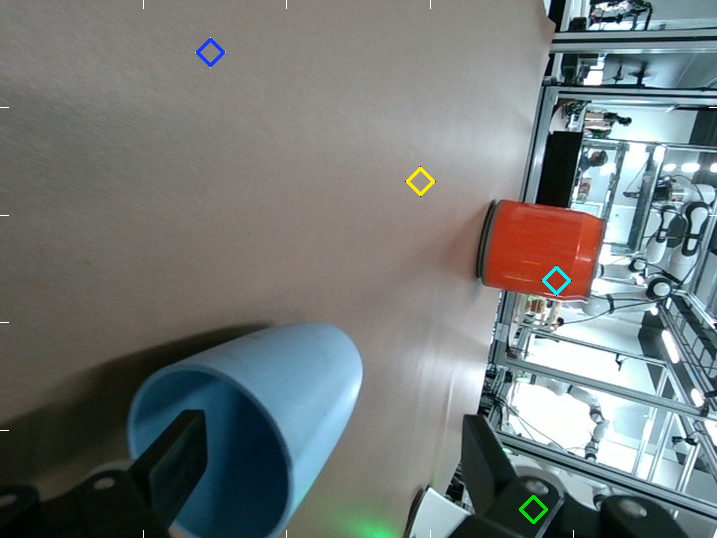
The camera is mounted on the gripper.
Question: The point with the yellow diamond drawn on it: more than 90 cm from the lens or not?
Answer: no

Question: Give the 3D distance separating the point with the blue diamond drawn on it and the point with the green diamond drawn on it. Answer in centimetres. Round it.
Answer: 19

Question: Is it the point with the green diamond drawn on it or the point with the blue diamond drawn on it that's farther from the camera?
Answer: point with the blue diamond drawn on it

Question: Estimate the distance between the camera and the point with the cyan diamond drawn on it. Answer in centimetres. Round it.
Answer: 79

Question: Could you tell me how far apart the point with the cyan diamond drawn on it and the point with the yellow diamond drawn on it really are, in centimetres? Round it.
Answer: 46

